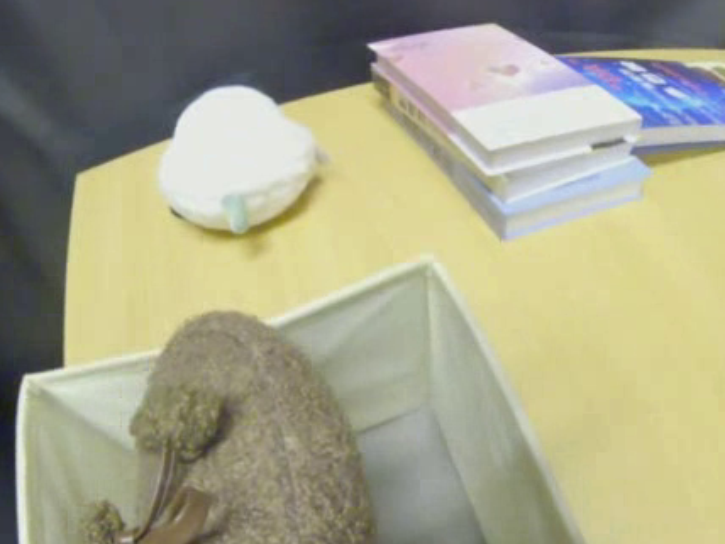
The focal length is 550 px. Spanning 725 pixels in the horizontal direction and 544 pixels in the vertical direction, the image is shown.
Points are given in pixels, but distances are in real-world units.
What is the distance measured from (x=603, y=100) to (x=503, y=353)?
0.919 feet

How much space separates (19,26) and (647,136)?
0.744m

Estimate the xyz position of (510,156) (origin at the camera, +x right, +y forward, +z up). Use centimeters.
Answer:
(11.2, 41.2, 10.5)

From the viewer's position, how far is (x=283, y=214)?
518mm

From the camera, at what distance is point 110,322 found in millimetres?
450

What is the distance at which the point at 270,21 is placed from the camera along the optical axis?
2.281ft

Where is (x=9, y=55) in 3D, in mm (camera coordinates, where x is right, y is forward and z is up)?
(-458, 586, 366)

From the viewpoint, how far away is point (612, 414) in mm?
336

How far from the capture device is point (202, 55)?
703mm

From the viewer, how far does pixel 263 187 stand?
0.464m

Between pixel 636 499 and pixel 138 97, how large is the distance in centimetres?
79.1

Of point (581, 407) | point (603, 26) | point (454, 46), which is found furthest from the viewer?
point (603, 26)

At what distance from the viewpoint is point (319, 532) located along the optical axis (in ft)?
0.379

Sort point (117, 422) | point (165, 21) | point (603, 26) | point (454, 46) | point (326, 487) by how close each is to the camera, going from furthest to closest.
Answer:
point (603, 26)
point (165, 21)
point (454, 46)
point (117, 422)
point (326, 487)

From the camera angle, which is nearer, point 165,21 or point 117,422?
point 117,422

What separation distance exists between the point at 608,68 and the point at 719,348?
0.398 metres

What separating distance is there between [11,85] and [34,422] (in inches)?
25.48

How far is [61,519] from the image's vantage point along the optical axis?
7.88 inches

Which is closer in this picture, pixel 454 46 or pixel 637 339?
pixel 637 339

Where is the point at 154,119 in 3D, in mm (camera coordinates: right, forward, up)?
(-297, 757, 270)

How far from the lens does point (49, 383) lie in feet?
0.785

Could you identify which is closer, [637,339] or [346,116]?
[637,339]
